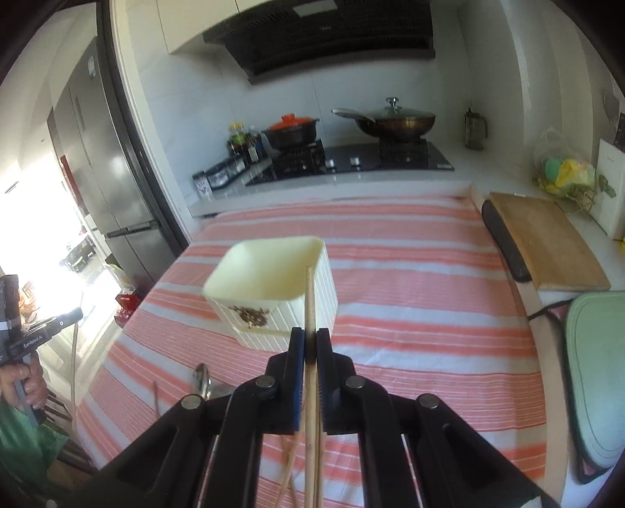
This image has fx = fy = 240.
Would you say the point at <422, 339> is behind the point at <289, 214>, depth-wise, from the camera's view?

No

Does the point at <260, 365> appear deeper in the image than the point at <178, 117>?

No

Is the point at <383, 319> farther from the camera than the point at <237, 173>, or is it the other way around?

The point at <237, 173>

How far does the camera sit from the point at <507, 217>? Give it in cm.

36.1 centimetres

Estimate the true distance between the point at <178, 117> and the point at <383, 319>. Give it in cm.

106.9 centimetres

